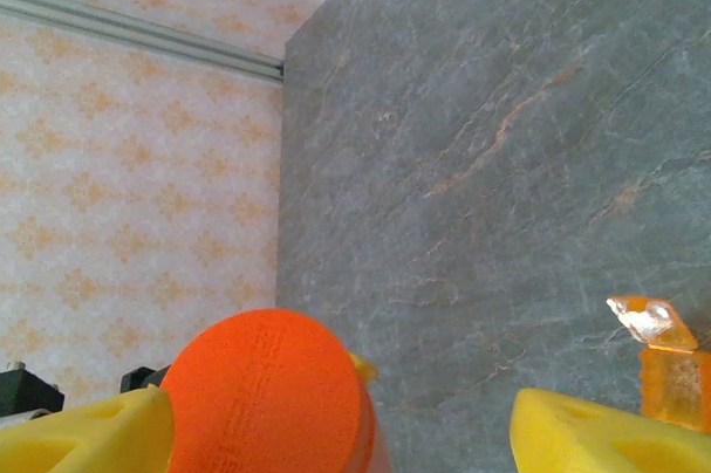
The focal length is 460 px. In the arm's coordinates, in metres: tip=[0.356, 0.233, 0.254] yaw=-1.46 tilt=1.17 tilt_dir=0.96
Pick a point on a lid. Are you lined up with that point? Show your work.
Lid: at (268, 411)
Where the gripper would land if lowered straight down: right of the picture
Offset right in the picture ~ -0.016 m
Offset up in the picture ~ -0.002 m
Picture right, in the arm's axes = (cos(yaw), sin(yaw)) = (cos(-1.46), sin(-1.46)) = (0.111, -0.994)
Picture up, in the arm's axes = (-sin(yaw), cos(yaw)) = (0.994, 0.111)
Move = offset right * picture right + offset up * picture up = -0.016 * (0.111, -0.994) + (-0.002) * (0.994, 0.111) = (-0.004, 0.016) m
New position = tip + move = (0.356, 0.233) + (-0.004, 0.016) = (0.352, 0.249) m
Length of the move = sqrt((-0.004)**2 + 0.016**2) = 0.016 m
Lined up (within 0.02 m)? 0.016 < 0.02, so yes
